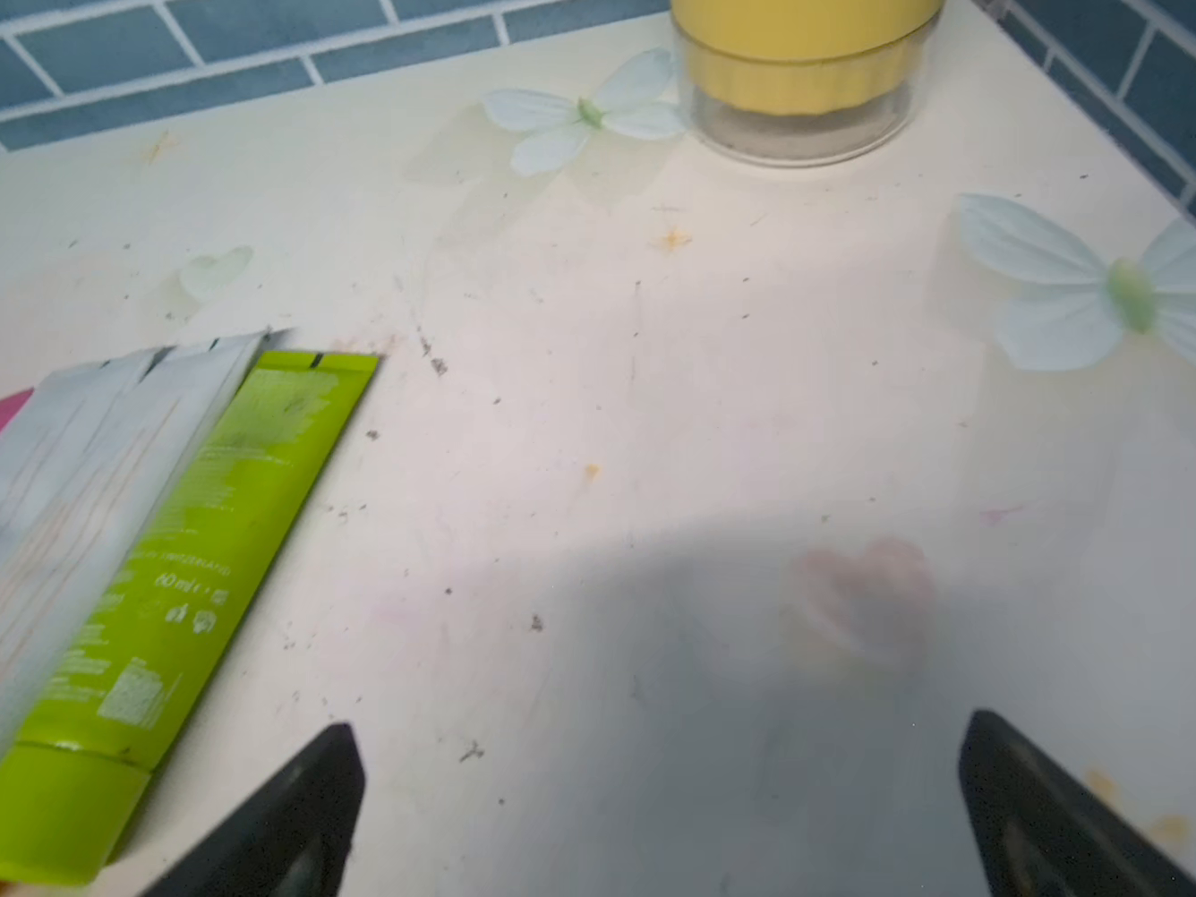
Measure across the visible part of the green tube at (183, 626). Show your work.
Physical size ≈ 3.4 cm
Opposite edges: (112, 583), (225, 652)
Size in the image = √((225 - 112)² + (652 - 583)²) = 132 px
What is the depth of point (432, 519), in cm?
19.2
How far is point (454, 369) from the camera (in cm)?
22.8
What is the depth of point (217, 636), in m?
0.17
